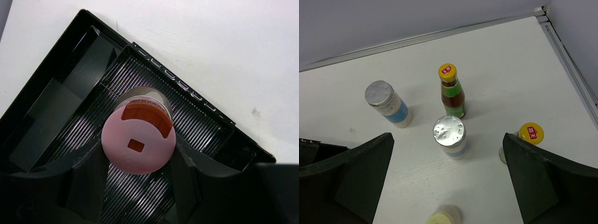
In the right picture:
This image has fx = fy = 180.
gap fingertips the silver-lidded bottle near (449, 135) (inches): 6.7
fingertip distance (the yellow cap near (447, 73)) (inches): 7.6
